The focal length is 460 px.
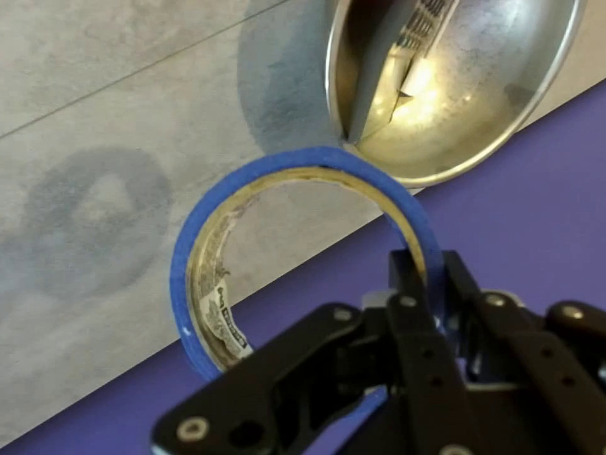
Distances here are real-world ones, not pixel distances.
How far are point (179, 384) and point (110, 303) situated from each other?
4.28 inches

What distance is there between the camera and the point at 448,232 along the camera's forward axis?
0.460 m

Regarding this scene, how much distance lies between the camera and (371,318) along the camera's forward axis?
0.414 feet

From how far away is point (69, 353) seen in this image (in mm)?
386

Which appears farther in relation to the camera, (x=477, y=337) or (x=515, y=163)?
(x=515, y=163)

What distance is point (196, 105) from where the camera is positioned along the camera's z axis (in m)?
0.308

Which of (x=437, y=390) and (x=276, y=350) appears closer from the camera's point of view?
(x=437, y=390)

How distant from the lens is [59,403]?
415 mm

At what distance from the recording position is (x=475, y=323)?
0.122 m

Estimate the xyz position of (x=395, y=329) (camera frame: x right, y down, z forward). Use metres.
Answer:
(0.022, 0.024, 0.108)

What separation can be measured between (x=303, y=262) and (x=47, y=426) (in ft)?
0.885

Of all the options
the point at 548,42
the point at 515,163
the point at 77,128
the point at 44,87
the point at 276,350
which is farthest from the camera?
the point at 515,163

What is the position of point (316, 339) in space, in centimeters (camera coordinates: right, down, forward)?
(0.3, 2.6, 10.9)

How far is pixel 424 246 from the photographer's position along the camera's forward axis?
15.1 cm

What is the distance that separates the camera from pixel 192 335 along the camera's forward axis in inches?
6.62

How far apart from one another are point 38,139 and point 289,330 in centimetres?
23.1

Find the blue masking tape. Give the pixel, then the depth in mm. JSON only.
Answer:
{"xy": [315, 158], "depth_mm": 151}

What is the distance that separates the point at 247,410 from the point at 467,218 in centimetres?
41.6
